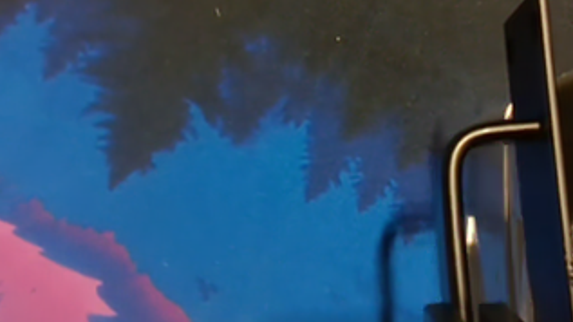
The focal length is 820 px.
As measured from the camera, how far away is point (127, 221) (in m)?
0.379

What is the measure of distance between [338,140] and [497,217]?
0.087 meters

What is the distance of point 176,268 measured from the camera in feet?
1.238

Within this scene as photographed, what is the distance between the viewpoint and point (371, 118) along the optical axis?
0.379 meters

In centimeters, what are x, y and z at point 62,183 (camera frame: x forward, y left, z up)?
(38.0, 10.2, -1.0)

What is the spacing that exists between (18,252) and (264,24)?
0.498ft

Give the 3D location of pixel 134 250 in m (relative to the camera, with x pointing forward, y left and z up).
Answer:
(0.378, 0.069, -0.040)

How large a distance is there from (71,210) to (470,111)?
0.621 ft

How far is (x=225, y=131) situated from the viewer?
0.381 meters

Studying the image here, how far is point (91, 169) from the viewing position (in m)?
0.380

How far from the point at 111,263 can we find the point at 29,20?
11.8cm

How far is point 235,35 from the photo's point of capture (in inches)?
15.08

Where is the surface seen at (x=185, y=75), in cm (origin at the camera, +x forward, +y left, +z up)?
(38.2, 4.7, 4.0)

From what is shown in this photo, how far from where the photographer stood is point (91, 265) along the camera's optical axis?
0.378 m

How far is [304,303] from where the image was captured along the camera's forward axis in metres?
0.376

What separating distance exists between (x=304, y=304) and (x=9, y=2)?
19.4 cm

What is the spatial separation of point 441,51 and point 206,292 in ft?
0.511

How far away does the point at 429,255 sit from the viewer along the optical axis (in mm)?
375
